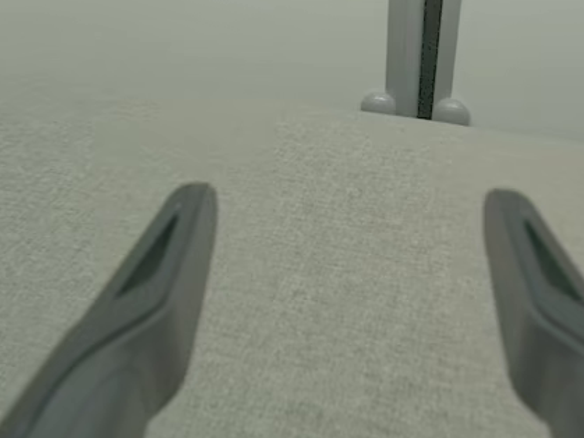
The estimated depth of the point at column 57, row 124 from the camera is 408 millimeters.
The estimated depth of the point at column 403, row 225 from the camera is 309 millimeters.
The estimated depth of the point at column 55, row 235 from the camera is 309 millimeters.
